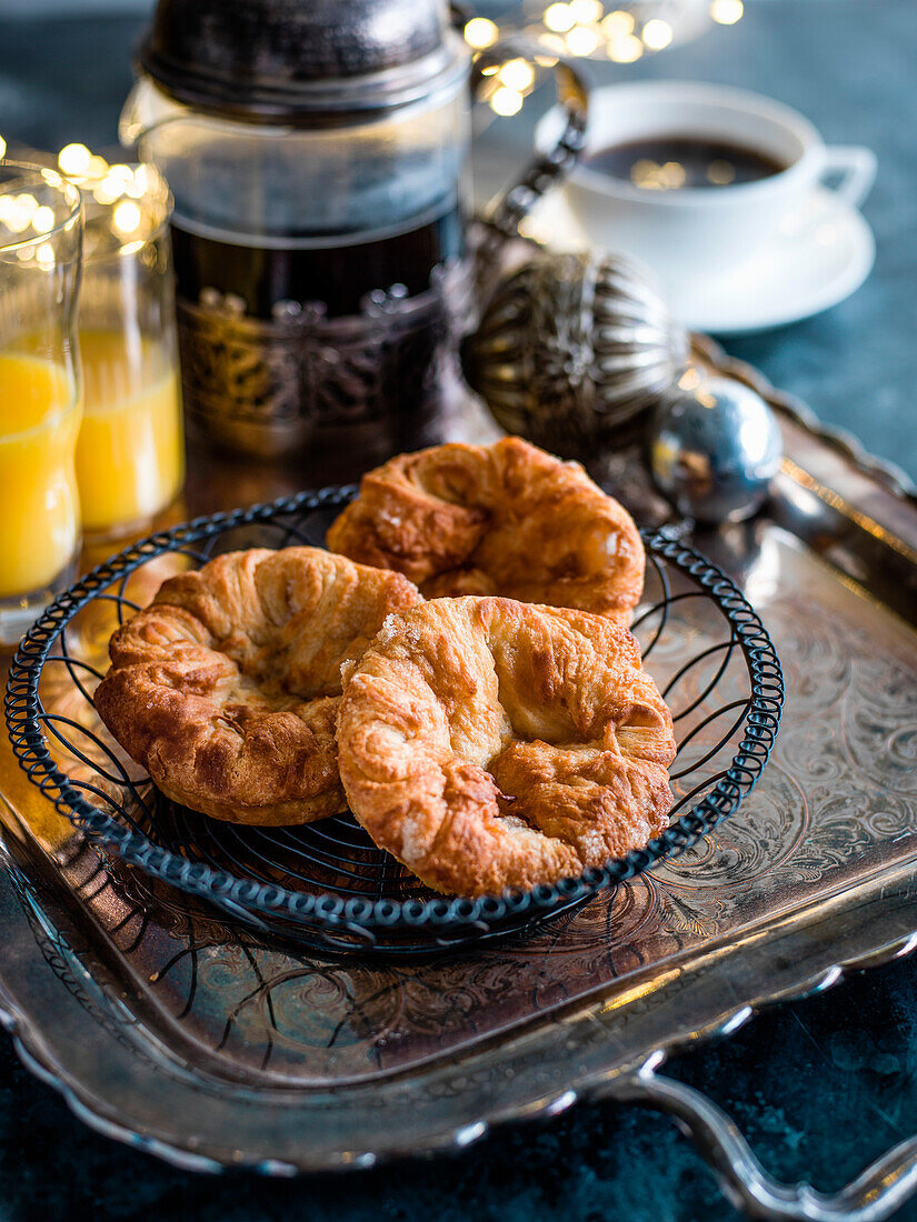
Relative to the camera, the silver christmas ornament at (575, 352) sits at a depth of 620 mm.
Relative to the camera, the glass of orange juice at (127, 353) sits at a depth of 597 mm.
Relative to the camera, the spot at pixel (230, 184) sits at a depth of 602 mm.
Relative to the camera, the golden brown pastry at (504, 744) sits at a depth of 491 mm.
